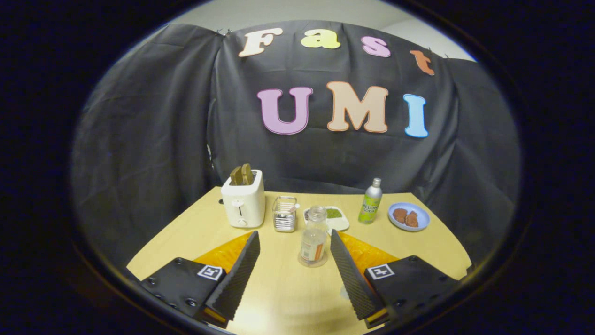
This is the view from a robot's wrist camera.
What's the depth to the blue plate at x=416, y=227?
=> approx. 0.384 m
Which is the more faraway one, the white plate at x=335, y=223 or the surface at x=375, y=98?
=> the surface at x=375, y=98
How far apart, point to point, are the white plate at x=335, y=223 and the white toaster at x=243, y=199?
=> approx. 0.314 m
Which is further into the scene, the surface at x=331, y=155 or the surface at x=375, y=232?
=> the surface at x=331, y=155
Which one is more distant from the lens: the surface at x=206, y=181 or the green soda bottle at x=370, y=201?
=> the surface at x=206, y=181
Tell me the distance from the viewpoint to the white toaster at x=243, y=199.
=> approx. 0.416 m
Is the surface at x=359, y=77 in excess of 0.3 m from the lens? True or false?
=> true
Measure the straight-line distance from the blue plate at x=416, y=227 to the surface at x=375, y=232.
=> approx. 0.165 m
